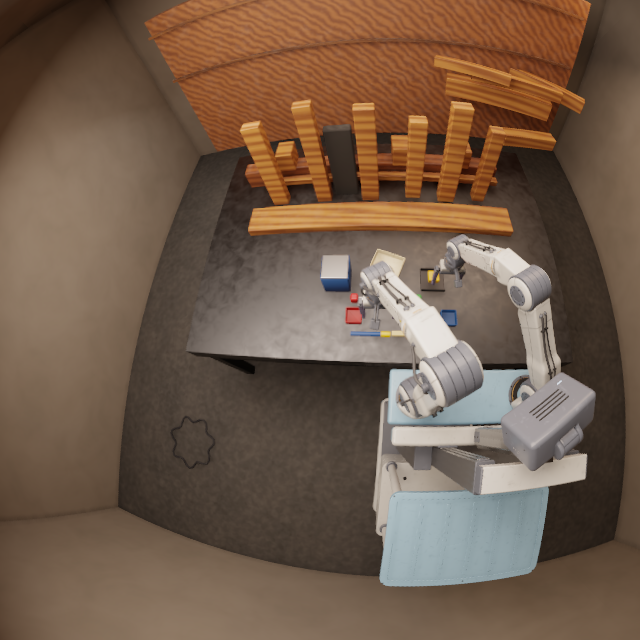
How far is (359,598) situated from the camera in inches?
47.70

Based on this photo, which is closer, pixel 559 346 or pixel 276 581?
pixel 559 346

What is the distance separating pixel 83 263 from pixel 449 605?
3.28m

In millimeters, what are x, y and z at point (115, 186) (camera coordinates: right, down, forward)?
(-1719, -1122, 1977)

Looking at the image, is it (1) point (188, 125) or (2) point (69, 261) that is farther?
(1) point (188, 125)

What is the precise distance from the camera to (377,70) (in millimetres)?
1312

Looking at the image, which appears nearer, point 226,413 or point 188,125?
point 226,413

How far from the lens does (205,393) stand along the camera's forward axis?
2132 millimetres

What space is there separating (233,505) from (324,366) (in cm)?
120.8

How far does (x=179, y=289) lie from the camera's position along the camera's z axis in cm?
250.0

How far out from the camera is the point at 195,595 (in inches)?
40.88

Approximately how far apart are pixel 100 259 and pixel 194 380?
4.082 feet

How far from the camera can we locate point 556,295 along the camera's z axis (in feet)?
3.87

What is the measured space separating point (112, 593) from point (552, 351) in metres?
2.05

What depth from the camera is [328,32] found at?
1.10 metres

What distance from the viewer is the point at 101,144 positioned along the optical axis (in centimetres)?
171.3

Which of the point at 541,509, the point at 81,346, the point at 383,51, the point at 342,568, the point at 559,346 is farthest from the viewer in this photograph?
the point at 81,346

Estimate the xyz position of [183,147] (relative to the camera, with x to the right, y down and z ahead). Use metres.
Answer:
(-1.539, -1.945, 2.804)

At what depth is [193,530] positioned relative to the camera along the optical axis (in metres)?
1.78

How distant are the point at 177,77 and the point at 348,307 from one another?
5.909 feet

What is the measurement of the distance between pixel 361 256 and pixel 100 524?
2587 mm

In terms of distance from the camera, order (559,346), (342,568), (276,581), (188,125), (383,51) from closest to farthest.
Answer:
(559,346)
(383,51)
(276,581)
(342,568)
(188,125)

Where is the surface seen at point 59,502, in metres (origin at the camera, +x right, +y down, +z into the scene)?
(-1.895, 1.328, 1.336)
